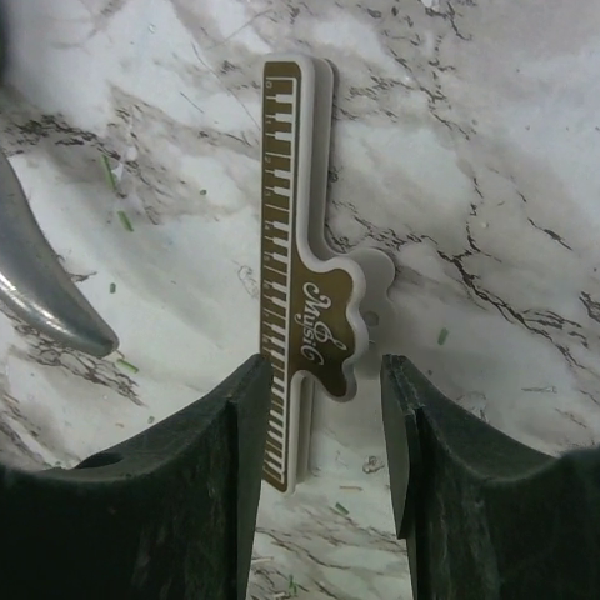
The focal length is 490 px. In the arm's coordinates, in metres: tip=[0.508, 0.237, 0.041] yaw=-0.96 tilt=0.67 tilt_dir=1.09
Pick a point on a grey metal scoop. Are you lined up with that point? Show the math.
Grey metal scoop: pixel (11, 250)
Going straight down, the gripper lands at: (326, 362)
Offset right in the picture ≈ -0.085 m
Offset up in the picture ≈ 0.034 m
Picture right, in the arm's axes = (cos(yaw), sin(yaw)) = (cos(-0.96), sin(-0.96)) = (0.574, -0.819)
Picture up, in the arm's axes = (-sin(yaw), cos(yaw)) = (0.819, 0.574)
Move = offset right * picture right + offset up * picture up = -0.085 * (0.574, -0.819) + 0.034 * (0.819, 0.574) = (-0.021, 0.089) m
New position = tip + move = (0.508, 0.237) + (-0.021, 0.089) = (0.487, 0.326) m
Length of the move = sqrt((-0.021)^2 + 0.089^2) = 0.091 m
Lined up (within 0.02 m)? 0.091 >= 0.02, so no
